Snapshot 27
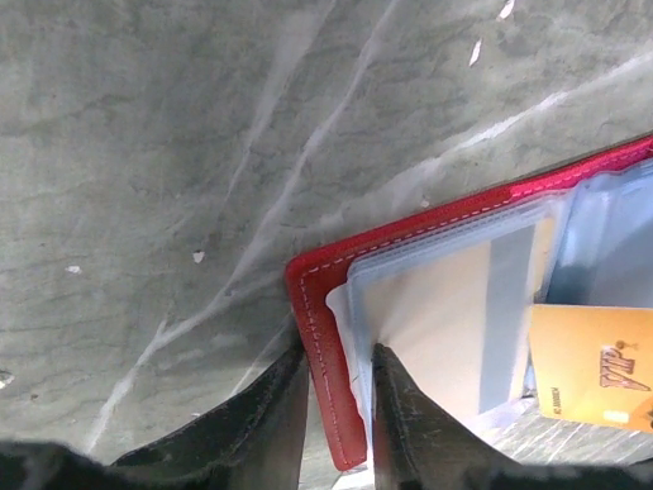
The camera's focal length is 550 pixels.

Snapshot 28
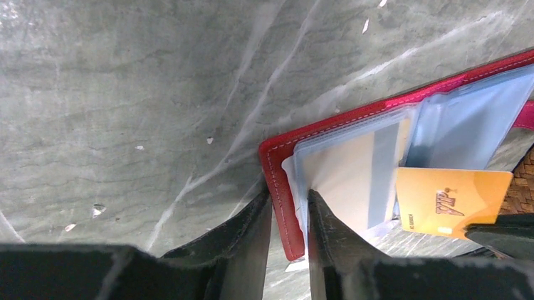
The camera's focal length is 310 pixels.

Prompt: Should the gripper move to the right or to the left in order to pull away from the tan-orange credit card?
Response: Left.

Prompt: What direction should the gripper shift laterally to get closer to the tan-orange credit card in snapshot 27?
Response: Right.

